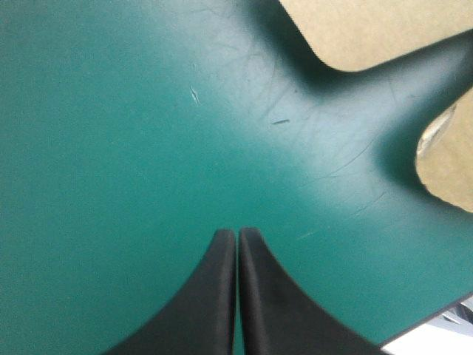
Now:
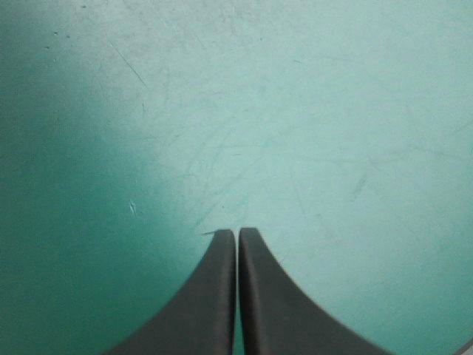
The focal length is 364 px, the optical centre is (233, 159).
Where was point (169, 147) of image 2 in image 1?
[230, 21]
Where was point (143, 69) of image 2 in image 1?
out of view
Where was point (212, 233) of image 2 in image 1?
[284, 121]
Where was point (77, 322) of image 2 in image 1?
[155, 210]
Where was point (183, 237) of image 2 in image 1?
[252, 126]
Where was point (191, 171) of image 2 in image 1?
[257, 49]
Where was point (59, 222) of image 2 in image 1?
[122, 114]
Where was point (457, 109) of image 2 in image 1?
out of view
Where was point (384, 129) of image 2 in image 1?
out of view
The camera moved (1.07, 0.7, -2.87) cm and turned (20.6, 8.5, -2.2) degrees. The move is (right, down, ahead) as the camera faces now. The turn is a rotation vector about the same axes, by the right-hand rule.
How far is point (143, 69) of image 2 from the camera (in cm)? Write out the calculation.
In image 1: out of view, so can't triangulate
Estimated depth: about 26.2 cm
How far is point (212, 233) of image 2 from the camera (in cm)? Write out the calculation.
In image 1: (284, 121)
Lens distortion: small
With the camera's turn undone = (284, 121) rotated by (-20.6, -8.5, 2.2) degrees = (229, 255)
Shift in y = 255 - 233 = 22 px
Pixels from centre = 255 - 159 = 96 px
Depth = (focal length * move down - pixels from centre * move ahead) / shift = (364 * 0.7 - 96 * (-2.87)) / 22 = (254.8 - (-275.52)) / 22 = 530.32 / 22 = 24.1 cm
